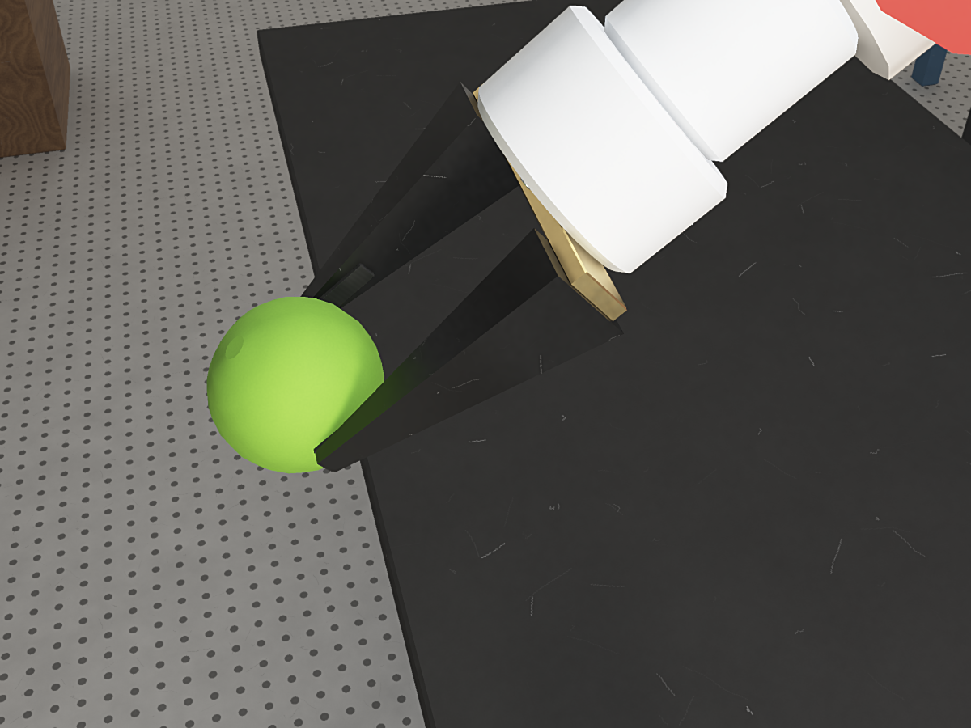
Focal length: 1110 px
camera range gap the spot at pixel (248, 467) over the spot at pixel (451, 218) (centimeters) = 106.9
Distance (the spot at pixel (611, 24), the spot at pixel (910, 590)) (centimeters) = 35.7
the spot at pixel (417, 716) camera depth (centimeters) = 117.6
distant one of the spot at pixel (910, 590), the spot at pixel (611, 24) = spot at pixel (910, 590)
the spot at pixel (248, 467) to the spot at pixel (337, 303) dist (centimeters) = 110.1
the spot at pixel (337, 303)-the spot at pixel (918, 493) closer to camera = spot at pixel (337, 303)
